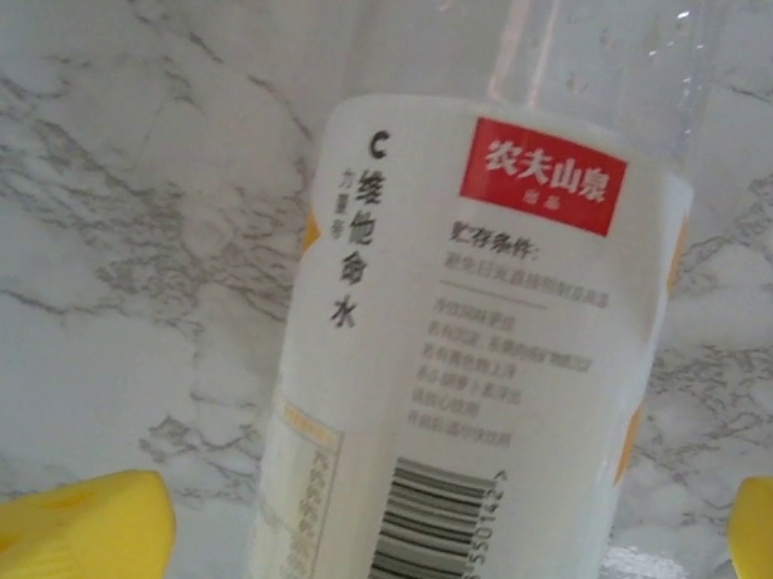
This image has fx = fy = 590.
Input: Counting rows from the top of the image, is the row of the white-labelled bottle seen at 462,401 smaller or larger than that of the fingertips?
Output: Smaller
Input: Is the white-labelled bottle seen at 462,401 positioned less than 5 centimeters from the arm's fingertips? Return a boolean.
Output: True
